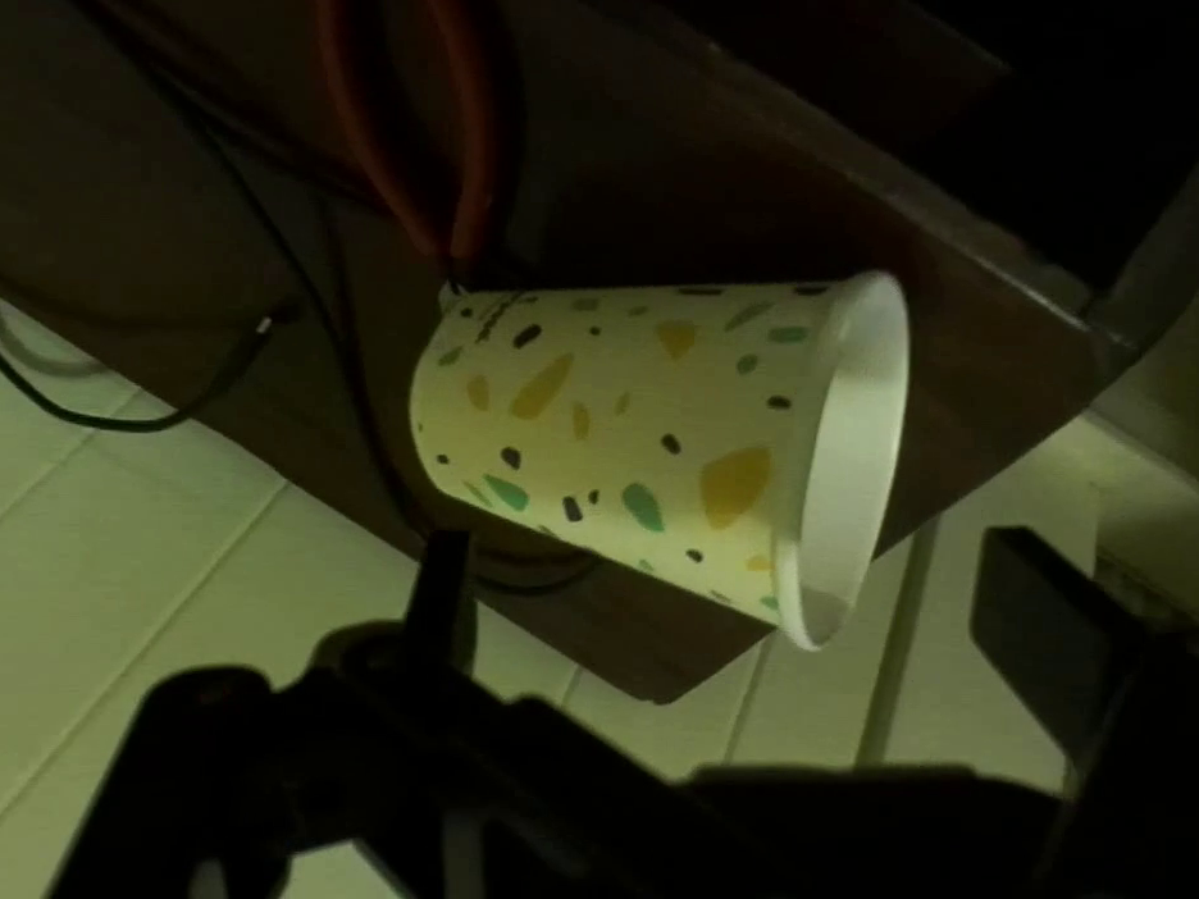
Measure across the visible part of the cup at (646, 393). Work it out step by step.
Actual size: about 13.0 cm
Endpoints: (440, 324), (893, 477)
Apparent size = sqrt((893 - 440)^2 + (477 - 324)^2) = 478 px
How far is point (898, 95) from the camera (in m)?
0.322
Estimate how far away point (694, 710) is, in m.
0.462
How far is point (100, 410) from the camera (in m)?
0.433
